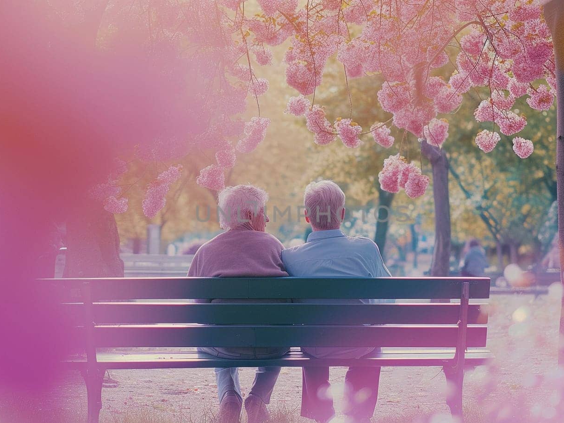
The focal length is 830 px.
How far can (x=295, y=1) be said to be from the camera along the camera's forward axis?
314 inches

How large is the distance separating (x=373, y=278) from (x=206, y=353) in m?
1.20

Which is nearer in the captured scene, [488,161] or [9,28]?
[9,28]

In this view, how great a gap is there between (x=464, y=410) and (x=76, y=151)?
13.9ft

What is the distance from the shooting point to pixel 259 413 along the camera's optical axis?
17.2 ft

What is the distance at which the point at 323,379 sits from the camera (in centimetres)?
505

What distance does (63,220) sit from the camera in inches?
350

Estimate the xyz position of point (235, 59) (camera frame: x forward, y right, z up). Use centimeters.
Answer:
(851, -48, 156)

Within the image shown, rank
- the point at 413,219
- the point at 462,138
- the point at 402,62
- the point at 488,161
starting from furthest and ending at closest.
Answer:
the point at 413,219
the point at 488,161
the point at 462,138
the point at 402,62

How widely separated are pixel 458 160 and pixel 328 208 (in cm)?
2524

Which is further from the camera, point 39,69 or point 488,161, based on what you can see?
point 488,161

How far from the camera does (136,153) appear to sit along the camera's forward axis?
9132mm

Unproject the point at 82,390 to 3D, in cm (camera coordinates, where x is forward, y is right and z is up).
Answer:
(720, -172, -155)

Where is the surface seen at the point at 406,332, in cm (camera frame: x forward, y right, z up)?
(482, 72, -70)

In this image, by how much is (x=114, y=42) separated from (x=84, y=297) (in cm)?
482

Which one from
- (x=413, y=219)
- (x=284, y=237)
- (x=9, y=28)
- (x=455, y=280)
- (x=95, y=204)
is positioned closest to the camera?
(x=455, y=280)

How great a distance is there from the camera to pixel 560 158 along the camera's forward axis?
5.74 metres

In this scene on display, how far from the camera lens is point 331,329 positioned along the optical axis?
4.71 metres

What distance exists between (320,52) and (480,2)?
1600 millimetres

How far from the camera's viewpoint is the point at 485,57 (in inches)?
349

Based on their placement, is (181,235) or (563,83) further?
(181,235)

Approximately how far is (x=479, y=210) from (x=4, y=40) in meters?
33.1

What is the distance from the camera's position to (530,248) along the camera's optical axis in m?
49.8
